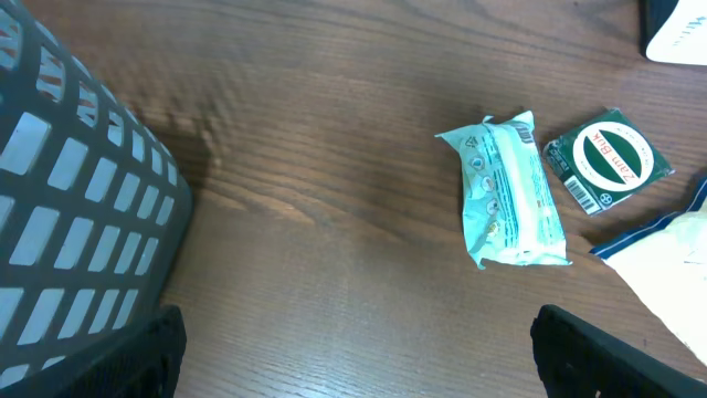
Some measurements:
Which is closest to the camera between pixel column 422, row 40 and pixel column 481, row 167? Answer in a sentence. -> Checking pixel column 422, row 40 against pixel column 481, row 167, the one with less depth is pixel column 481, row 167.
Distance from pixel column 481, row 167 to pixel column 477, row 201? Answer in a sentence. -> A string stretched from pixel column 477, row 201 to pixel column 481, row 167 would measure 2.6cm.
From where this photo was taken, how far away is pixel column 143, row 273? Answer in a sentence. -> The estimated depth of pixel column 143, row 273 from the camera is 24.9cm.
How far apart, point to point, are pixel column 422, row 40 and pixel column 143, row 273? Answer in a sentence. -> Going straight from pixel column 422, row 40 to pixel column 143, row 273 covers 30.9cm.
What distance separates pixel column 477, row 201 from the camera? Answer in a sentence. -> From the lens, pixel column 477, row 201 is about 26.6cm away.
